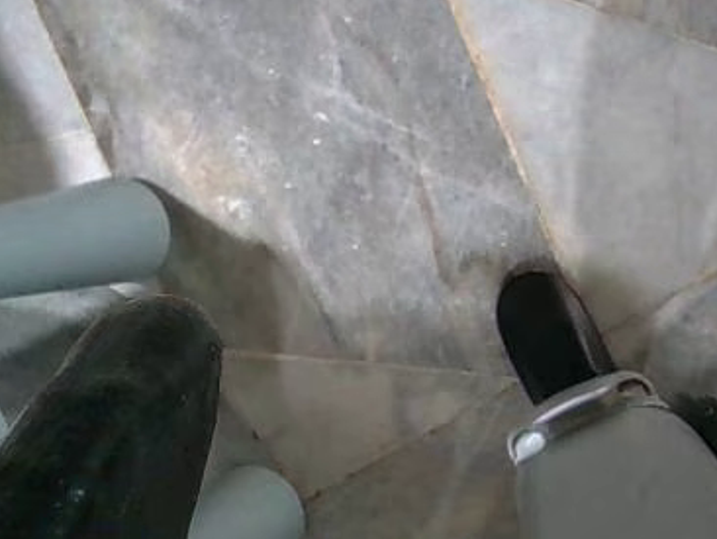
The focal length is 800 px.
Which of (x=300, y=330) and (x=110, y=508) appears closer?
(x=110, y=508)

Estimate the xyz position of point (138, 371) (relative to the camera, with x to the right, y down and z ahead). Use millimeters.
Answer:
(-21, 10, 79)

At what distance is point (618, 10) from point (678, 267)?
7.84 inches

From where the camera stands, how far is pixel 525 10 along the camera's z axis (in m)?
0.592

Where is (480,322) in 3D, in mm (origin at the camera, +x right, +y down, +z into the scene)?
(99, 43, 631)

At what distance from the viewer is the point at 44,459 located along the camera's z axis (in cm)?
6.5

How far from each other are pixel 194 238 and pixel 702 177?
40.7 cm

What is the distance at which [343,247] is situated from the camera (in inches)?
25.46

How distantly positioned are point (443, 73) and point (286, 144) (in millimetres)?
136

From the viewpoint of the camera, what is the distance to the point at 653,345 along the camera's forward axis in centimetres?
60.4

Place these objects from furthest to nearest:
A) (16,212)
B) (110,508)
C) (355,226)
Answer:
(355,226) > (16,212) > (110,508)

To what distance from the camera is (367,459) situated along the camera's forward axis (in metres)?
0.667

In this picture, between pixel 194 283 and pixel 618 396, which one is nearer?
pixel 618 396

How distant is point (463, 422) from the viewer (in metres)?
0.645

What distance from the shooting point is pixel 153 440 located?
75 millimetres

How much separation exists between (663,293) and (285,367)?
31.4 centimetres

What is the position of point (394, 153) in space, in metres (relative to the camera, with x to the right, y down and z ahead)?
(0.030, -0.090, 0.627)

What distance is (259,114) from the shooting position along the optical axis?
25.41 inches

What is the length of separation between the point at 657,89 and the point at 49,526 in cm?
59.6

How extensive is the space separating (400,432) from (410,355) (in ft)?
0.218

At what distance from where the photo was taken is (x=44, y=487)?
0.206ft

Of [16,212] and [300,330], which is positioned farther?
[300,330]

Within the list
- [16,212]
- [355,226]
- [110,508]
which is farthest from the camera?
[355,226]
